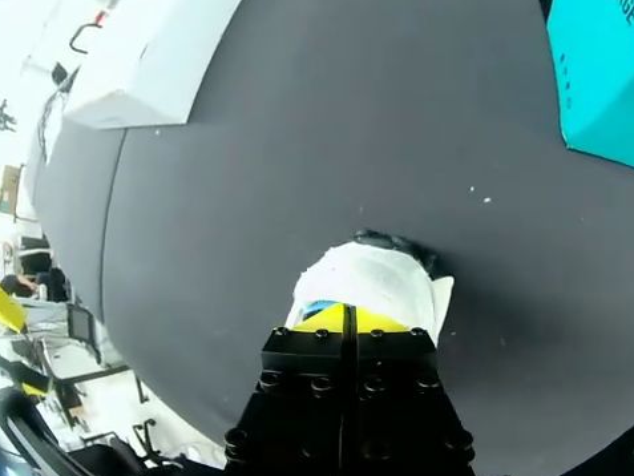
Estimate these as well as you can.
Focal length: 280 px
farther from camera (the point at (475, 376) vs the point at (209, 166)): The point at (209, 166).
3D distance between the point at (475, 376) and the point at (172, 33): 17.6 inches.
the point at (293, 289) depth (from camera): 9.2 inches.
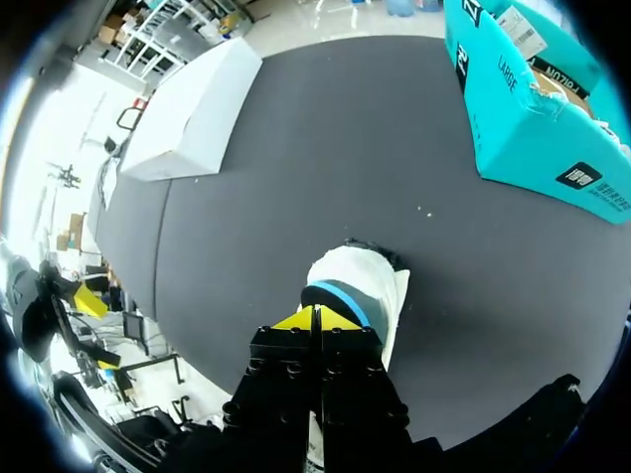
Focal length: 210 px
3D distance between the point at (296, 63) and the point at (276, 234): 13.3 inches.
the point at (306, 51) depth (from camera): 12.0 inches.
